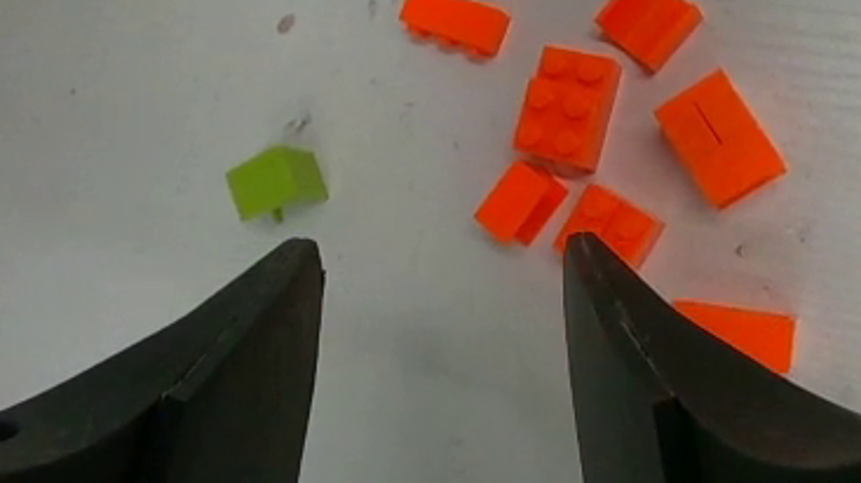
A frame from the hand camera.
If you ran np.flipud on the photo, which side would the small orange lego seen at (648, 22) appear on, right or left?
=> right
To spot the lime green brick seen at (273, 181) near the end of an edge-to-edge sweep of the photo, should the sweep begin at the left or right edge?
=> right
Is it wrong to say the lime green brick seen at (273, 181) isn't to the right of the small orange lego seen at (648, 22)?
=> no
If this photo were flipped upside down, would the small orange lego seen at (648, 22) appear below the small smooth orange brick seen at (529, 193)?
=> yes
